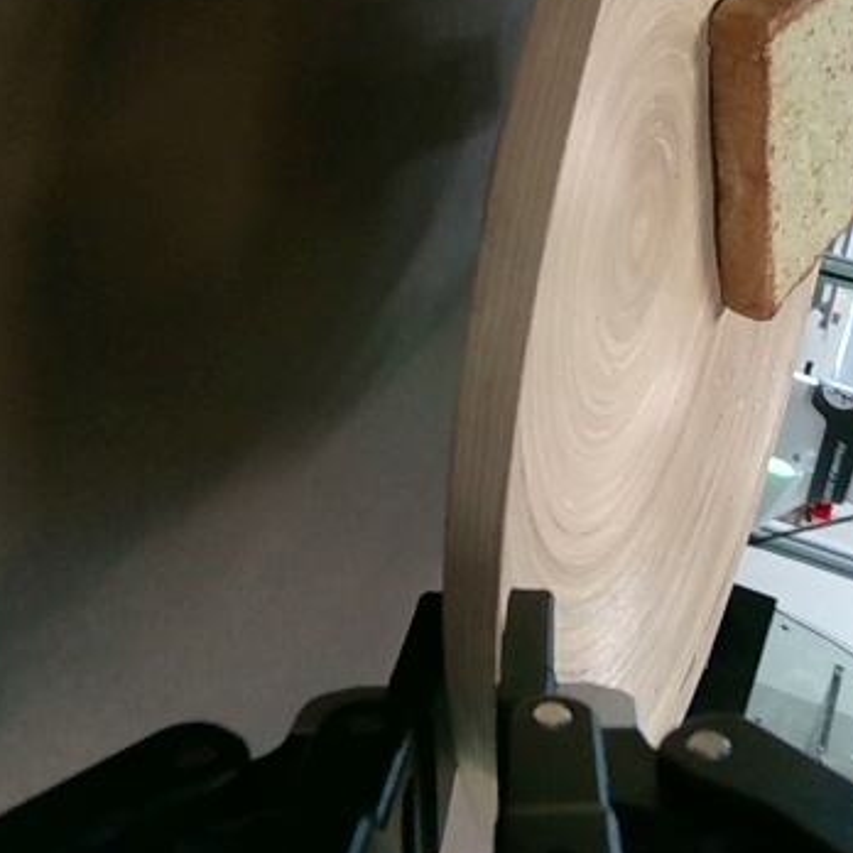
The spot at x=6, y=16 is 0 millimetres above the table.
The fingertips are 63 millimetres off the table.
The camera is 106 millimetres above the table.
